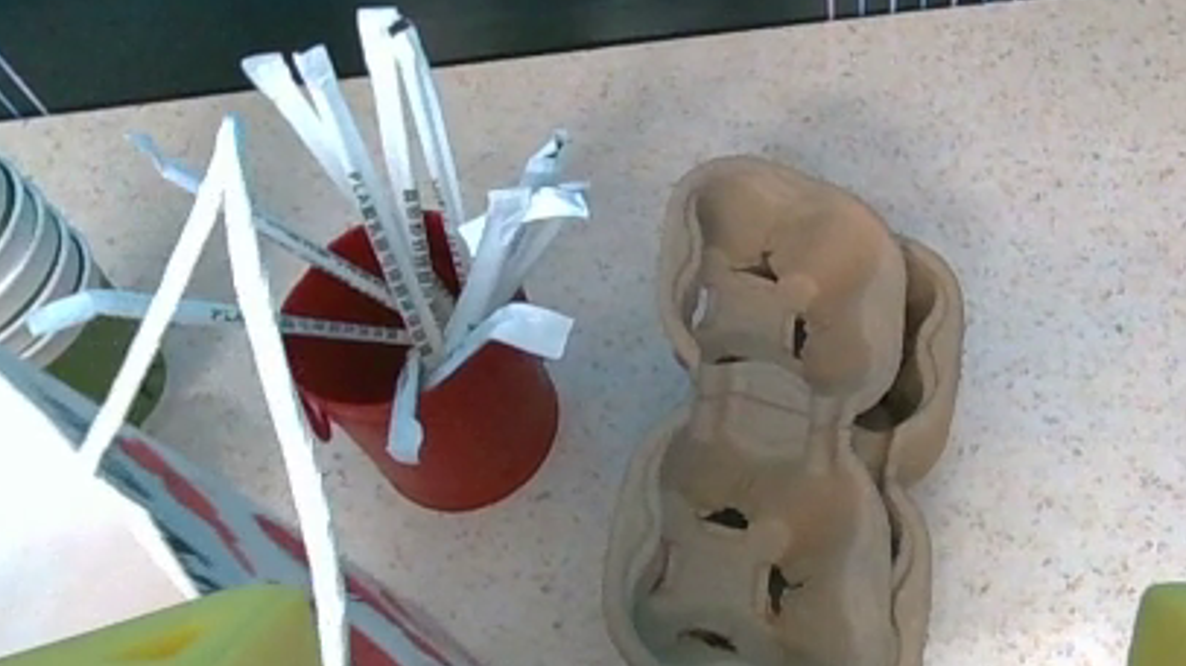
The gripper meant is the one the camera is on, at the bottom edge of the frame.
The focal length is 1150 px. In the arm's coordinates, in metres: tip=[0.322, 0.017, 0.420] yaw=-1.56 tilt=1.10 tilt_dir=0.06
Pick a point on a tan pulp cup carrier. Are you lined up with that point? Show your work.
Tan pulp cup carrier: at (769, 562)
Spot straight below the gripper: below the image
Gap right in the image ≈ -0.015 m
Gap up in the image ≈ 0.124 m
Image right, in the arm's axes = (cos(yaw), sin(yaw)) = (cos(-1.56), sin(-1.56)) = (0.011, -1.000)
Image up, in the arm's axes = (-sin(yaw), cos(yaw)) = (1.000, 0.011)
Move = gap right · image right + gap up · image up = -0.015 · (0.011, -1.000) + 0.124 · (1.000, 0.011) = (0.124, 0.016) m
Target = tip + move = (0.322, 0.017) + (0.124, 0.016) = (0.446, 0.033) m
Distance to move = √(0.124² + 0.016²) = 0.125 m
Lined up (within 0.02 m)? 0.125 ≥ 0.02, so no
